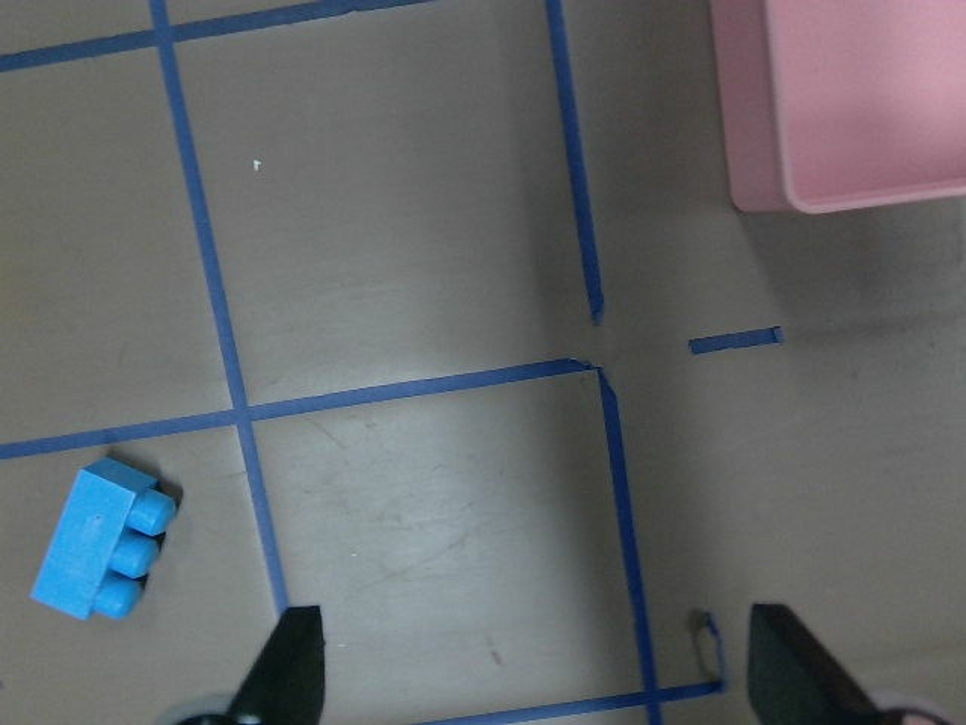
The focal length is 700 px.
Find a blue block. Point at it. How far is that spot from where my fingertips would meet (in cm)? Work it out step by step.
Where the fingertips would meet: at (541, 616), depth ≈ 16.0 cm
Blue block: at (101, 544), depth ≈ 44.0 cm
Forward = object depth − fingertip depth = 44.0 − 16.0 = 28.0 cm
Right of the fingertips ≈ -25.5 cm
Down from the fingertips ≈ 5.5 cm
Total distance = √(forward² + right² + down²) = √(28.0² + (-25.5)² + 5.5²) = 38.3 cm
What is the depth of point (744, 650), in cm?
49.3
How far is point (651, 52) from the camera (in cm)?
43.1
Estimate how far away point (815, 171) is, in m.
0.436
